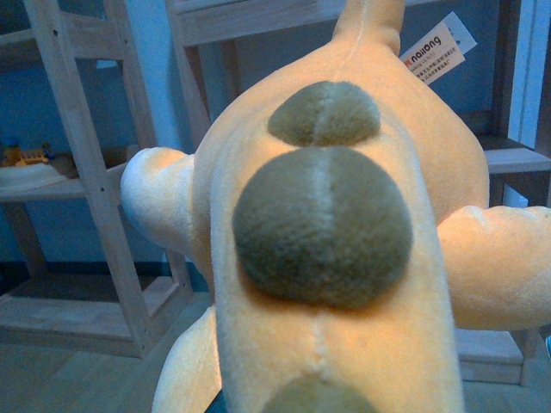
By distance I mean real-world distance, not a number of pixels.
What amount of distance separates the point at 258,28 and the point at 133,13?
452 millimetres

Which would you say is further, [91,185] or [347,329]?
[91,185]

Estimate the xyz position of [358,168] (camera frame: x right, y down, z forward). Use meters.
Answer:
(0.017, -0.009, 0.072)

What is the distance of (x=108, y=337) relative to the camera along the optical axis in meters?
0.95

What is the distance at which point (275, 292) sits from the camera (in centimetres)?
6.9

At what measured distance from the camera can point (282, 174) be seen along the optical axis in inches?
2.79

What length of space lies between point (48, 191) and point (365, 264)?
1.01 m

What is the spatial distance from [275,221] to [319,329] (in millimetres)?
23

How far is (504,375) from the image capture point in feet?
2.44

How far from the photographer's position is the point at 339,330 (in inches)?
2.62

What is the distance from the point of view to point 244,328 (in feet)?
0.24

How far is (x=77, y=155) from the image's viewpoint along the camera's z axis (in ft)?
2.51

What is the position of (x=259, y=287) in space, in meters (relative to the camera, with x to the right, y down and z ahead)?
(-0.003, 0.016, 0.071)

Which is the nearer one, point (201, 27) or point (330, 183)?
point (330, 183)

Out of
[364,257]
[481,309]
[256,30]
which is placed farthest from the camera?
[256,30]

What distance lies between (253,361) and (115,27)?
39.46 inches

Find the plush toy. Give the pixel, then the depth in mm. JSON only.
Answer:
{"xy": [327, 257], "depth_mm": 63}

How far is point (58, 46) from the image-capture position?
704 mm
